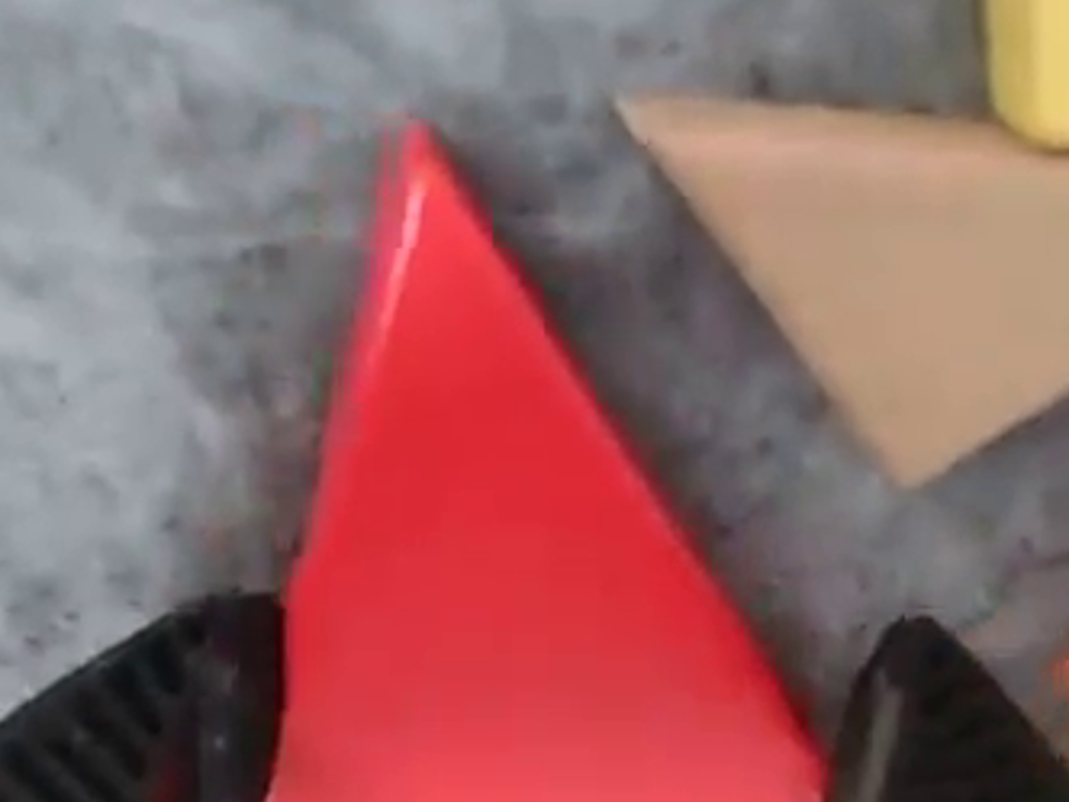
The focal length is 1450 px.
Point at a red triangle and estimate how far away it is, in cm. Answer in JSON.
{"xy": [503, 697], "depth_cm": 11.3}
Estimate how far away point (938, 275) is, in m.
0.095
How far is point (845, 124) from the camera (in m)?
0.094
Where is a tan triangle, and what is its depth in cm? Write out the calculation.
Location: (954, 278)
Edge pixels: (960, 458), (995, 128)
Span in the image = sqrt((995 - 960)**2 + (458 - 128)**2) = 332 px
Actual span ~ 2.3 cm
Distance from the camera = focal length * actual span / span in the image = 1450 * 2.3 / 332 = 10.0 cm
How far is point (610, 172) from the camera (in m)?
0.099
